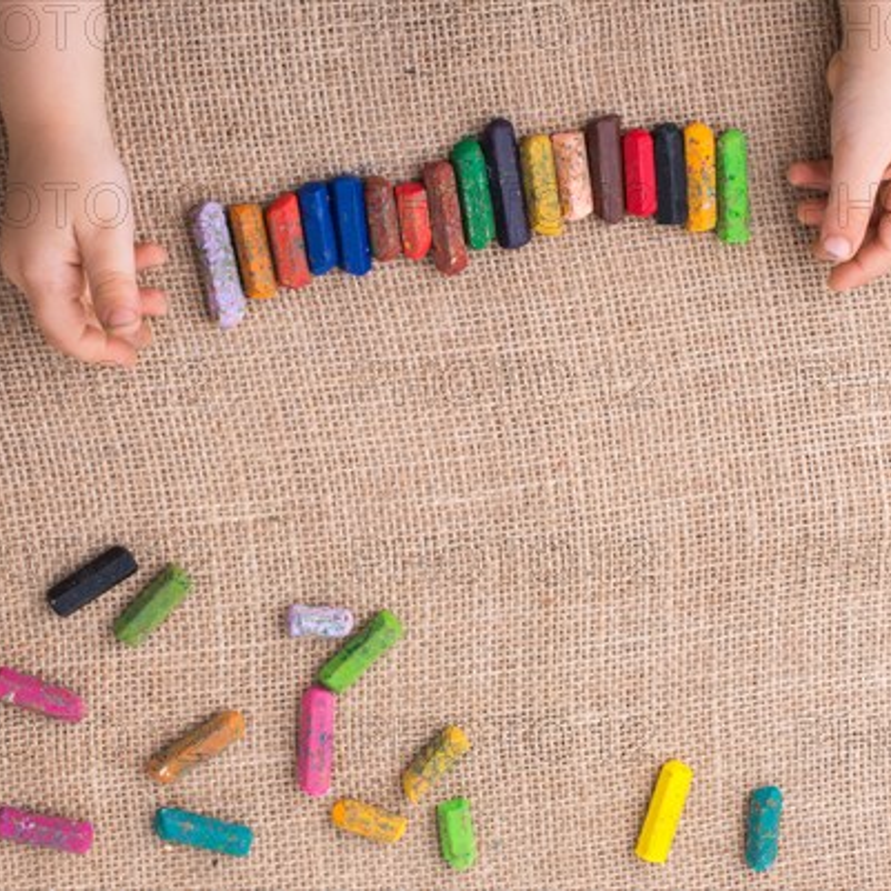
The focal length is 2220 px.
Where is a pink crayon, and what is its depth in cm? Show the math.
Location: (316, 741)
Edge pixels: (314, 794), (318, 687)
Span in the image = √((318 − 314)² + (794 − 687)²) = 107 px
Real span ≈ 4.0 cm
Depth = focal length × real span / span in the image = 2220 × 4.0 / 107 = 83.0 cm
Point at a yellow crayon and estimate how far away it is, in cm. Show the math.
Location: (701, 176)
Edge pixels: (696, 121), (703, 229)
Span in the image = √((703 − 696)² + (229 − 121)²) = 108 px
Real span ≈ 4.0 cm
Depth = focal length × real span / span in the image = 2220 × 4.0 / 108 = 82.2 cm
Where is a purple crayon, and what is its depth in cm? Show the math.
Location: (218, 265)
Edge pixels: (205, 203), (232, 327)
Span in the image = √((232 − 205)² + (327 − 203)²) = 127 px
Real span ≈ 4.6 cm
Depth = focal length × real span / span in the image = 2220 × 4.6 / 127 = 80.4 cm
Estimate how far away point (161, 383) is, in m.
0.812
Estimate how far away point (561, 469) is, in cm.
83.0
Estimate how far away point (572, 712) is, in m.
0.846
